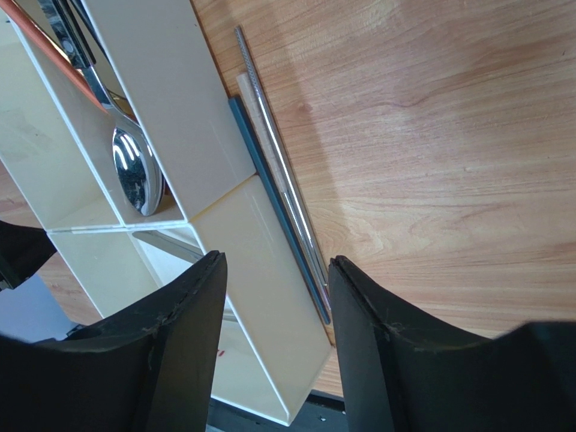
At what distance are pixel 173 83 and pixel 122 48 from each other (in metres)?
0.032

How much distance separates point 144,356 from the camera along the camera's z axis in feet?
0.210

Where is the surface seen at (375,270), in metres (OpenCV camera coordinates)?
(0.059, 0.036, 0.261)

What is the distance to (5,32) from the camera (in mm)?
304

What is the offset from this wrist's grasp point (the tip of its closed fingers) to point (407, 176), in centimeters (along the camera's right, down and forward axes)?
(7.1, -3.9, 6.6)

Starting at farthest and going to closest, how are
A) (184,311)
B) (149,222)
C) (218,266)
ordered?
(149,222) → (218,266) → (184,311)

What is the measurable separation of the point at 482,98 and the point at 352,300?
130 mm

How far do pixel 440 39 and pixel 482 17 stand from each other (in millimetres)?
18

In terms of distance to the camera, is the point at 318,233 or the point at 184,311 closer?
the point at 184,311

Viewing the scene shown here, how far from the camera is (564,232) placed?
0.186m

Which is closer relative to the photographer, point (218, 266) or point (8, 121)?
point (218, 266)

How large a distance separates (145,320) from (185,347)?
0.014m

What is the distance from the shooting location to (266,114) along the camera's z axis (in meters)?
0.241

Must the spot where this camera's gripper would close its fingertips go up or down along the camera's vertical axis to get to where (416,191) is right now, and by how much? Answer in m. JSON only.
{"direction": "up", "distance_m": 0.030}

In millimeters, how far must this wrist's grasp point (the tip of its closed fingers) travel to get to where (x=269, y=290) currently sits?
125

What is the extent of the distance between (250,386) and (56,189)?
0.259m

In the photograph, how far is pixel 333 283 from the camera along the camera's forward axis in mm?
131

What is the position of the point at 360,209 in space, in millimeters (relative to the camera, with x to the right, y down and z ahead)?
(45, -4, 244)

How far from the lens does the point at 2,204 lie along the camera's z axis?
2.054ft

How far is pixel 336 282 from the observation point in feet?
0.420

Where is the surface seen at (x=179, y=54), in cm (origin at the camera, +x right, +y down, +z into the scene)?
(-6.3, -9.4, 22.2)

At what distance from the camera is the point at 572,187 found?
0.175 metres

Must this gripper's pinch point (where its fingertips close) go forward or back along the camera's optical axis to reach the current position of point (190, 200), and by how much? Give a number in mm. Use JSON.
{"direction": "forward", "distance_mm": 71}

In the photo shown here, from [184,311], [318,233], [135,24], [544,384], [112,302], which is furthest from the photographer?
[112,302]

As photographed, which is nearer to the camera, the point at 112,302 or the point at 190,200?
the point at 190,200

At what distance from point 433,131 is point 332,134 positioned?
5.7 centimetres

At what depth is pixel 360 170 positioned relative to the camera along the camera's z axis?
229mm
